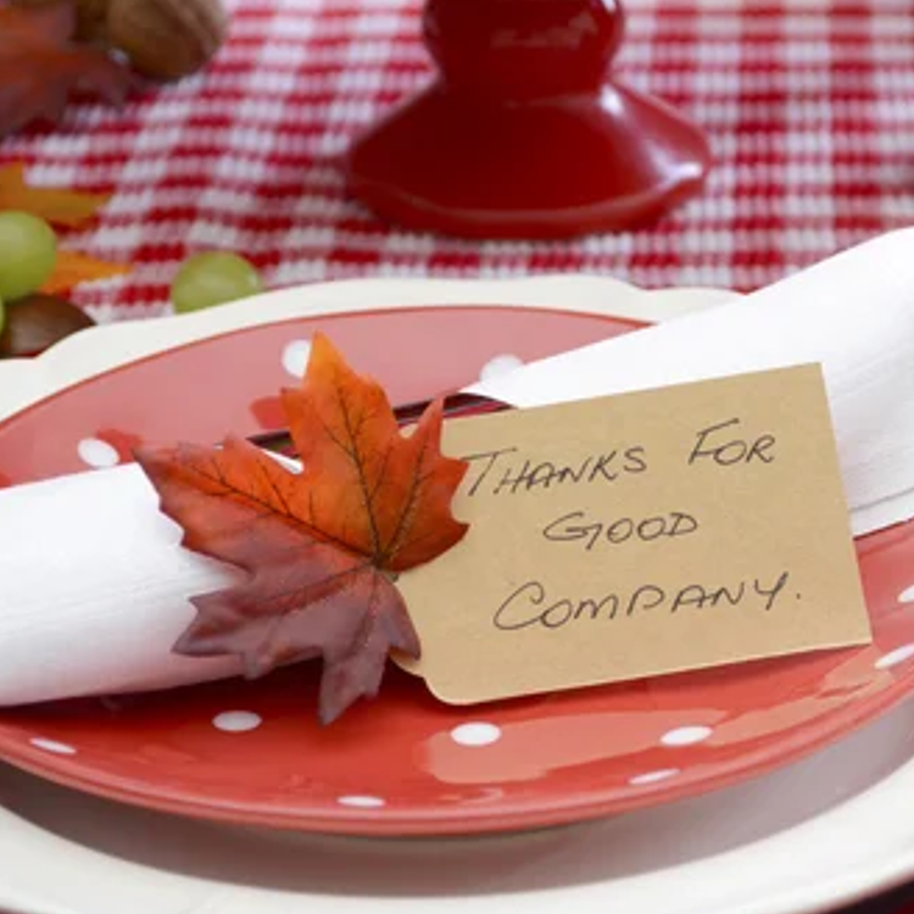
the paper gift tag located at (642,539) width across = 61 millimeters.
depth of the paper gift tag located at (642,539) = 746 millimeters.
